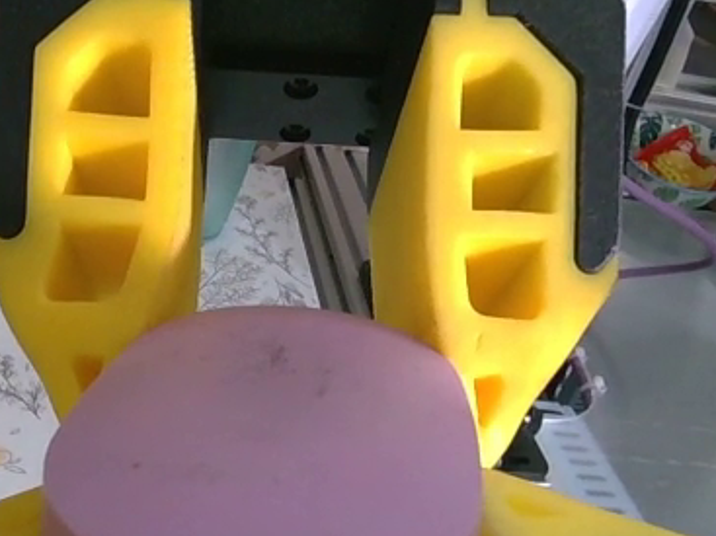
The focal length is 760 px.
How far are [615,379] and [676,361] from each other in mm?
69

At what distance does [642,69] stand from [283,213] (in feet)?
1.045

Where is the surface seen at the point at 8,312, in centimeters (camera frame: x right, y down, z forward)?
(-4.3, 0.6, 9.0)

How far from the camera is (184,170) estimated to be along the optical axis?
9.5cm

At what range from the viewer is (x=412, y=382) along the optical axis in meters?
0.081

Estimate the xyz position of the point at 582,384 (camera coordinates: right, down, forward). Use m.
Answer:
(0.144, 0.075, 0.519)

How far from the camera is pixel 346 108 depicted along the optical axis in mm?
147

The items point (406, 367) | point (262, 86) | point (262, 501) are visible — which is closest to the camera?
point (262, 501)

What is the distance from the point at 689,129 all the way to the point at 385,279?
80.0 cm

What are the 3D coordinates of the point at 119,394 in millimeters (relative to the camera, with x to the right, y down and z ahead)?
(-23, 12, 73)

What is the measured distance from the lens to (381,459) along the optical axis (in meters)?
0.068

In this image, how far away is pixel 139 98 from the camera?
0.100 meters

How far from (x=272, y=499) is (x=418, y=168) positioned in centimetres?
5.2

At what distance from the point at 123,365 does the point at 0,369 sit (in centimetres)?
35.4

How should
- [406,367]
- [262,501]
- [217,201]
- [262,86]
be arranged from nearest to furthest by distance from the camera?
[262,501], [406,367], [262,86], [217,201]

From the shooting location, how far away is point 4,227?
0.294ft

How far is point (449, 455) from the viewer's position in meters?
0.071

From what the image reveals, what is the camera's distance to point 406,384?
0.080 m

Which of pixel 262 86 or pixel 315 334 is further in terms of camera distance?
pixel 262 86

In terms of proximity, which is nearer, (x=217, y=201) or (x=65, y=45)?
(x=65, y=45)

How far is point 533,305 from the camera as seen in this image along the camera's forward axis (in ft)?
0.332

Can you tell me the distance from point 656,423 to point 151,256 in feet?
1.586
